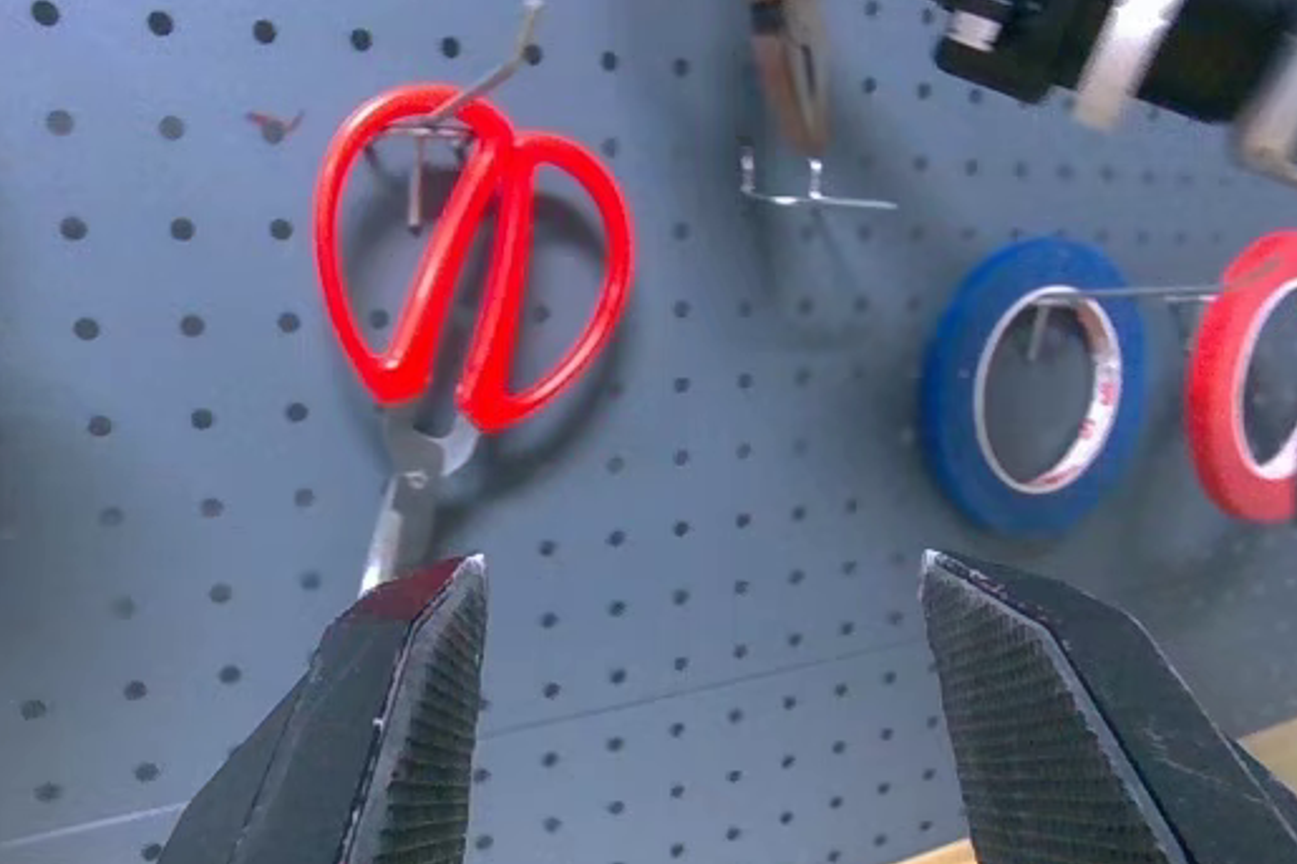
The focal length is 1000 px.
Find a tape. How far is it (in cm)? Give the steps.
Position in the image: (1043, 270)
Endpoints: (1013, 532), (1055, 238)
Size in pixels = sqrt((1055 - 1013)^2 + (532 - 238)^2) = 297 px
Physical size ≈ 11.3 cm
Distance = focal length * physical size / size in pixels = 1000 * 11.3 / 297 = 38.0 cm
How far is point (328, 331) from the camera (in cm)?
27.4
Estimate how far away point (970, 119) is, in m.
0.355
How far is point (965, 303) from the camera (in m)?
0.354
